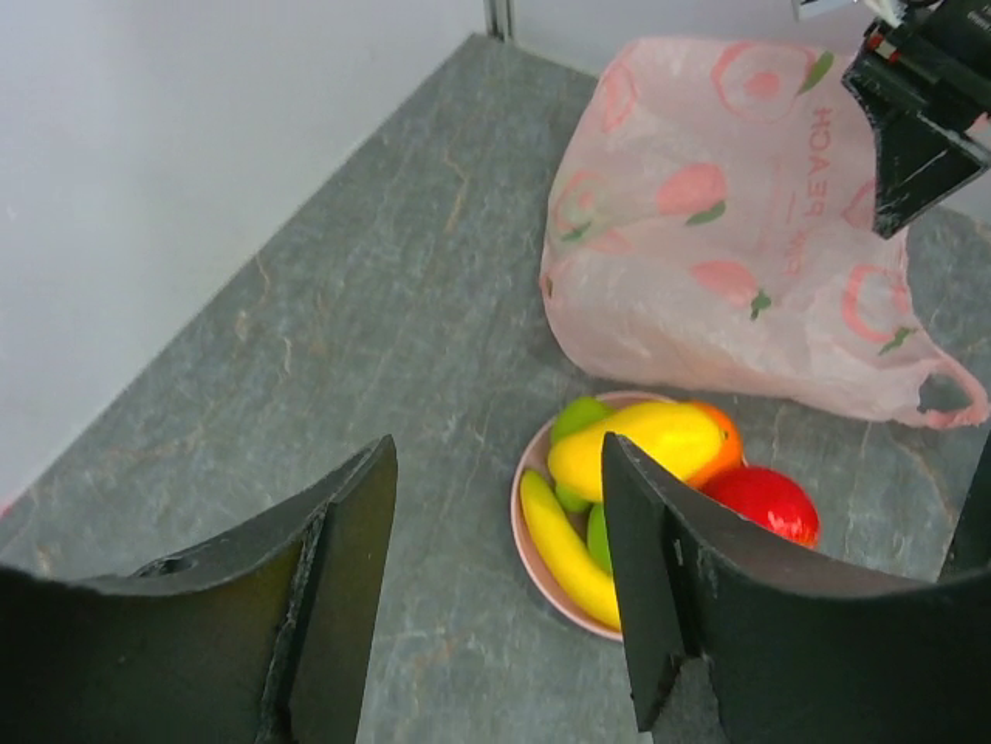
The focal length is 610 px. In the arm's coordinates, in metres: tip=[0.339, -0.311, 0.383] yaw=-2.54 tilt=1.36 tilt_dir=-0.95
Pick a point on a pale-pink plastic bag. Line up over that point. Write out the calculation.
Pale-pink plastic bag: pixel (714, 262)
Spot straight below the gripper: (547, 615)
Gap right in the image ≈ 0.144 m
Gap up in the image ≈ 0.247 m
Image right, in the arm's axes = (cos(yaw), sin(yaw)) = (cos(-2.54), sin(-2.54)) = (-0.824, -0.566)
Image up, in the arm's axes = (-sin(yaw), cos(yaw)) = (0.566, -0.824)
Move = gap right · image right + gap up · image up = 0.144 · (-0.824, -0.566) + 0.247 · (0.566, -0.824) = (0.021, -0.285) m
Goal = tip + move = (0.339, -0.311) + (0.021, -0.285) = (0.360, -0.596) m
Length of the move = √(0.021² + (-0.285)²) = 0.286 m
Lined up to begin with (within 0.02 m)? 0.286 ≥ 0.02, so no
